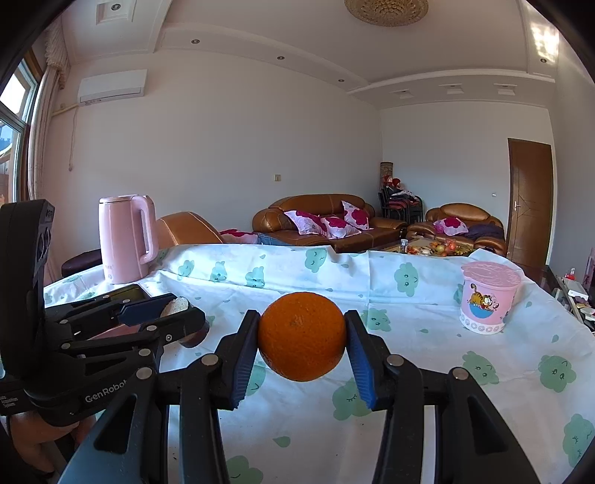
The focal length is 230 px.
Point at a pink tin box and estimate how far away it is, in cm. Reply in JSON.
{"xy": [490, 286], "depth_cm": 22.3}
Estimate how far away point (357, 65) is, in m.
2.466
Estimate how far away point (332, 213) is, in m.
3.053
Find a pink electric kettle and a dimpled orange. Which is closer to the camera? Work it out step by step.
Pink electric kettle: at (129, 244), depth ≈ 45.1 cm
Dimpled orange: at (302, 333), depth ≈ 9.7 cm
Depths: 9.7 < 45.1
Answer: dimpled orange
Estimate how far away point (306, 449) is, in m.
0.133
